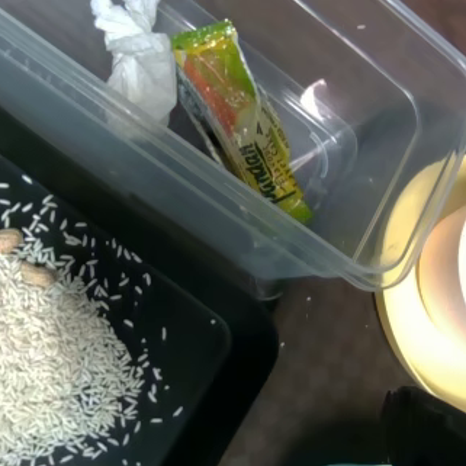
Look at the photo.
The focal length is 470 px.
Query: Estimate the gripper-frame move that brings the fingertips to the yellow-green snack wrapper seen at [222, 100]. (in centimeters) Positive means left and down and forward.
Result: [-3.1, -2.8, 21.7]
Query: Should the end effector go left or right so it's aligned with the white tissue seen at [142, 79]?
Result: left
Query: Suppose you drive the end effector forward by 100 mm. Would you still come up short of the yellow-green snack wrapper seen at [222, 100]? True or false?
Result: true
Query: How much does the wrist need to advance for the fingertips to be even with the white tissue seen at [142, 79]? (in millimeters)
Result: 198
